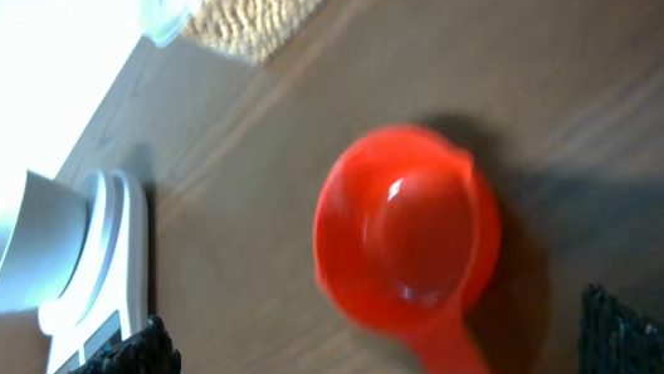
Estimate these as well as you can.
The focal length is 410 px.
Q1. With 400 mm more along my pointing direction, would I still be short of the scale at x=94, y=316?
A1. No.

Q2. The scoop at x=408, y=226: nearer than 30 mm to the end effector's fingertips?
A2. No.

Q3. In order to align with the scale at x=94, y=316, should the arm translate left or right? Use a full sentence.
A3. To center on the scale at x=94, y=316, the arm must translate left.

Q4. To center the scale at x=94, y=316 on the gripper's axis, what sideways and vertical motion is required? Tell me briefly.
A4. You'd move 206 mm left and 137 mm down.

